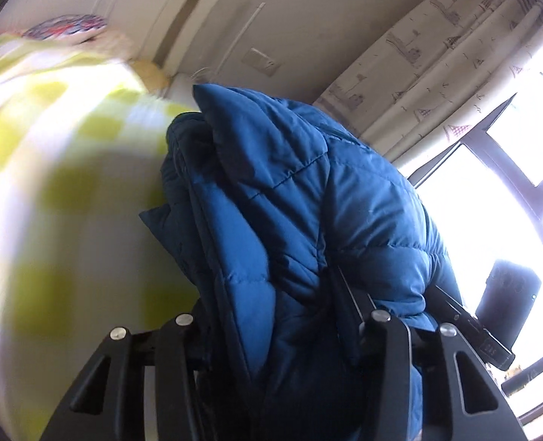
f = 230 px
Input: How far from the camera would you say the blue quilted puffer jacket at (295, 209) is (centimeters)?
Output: 10.6 centimeters
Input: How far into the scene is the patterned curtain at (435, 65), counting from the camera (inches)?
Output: 23.9 inches
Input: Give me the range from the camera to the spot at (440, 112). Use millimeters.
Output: 564 millimeters
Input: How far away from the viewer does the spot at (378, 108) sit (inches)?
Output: 33.2 inches
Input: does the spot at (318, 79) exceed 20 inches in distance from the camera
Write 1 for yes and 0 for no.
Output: 1
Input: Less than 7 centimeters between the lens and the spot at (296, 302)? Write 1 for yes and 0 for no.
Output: 0
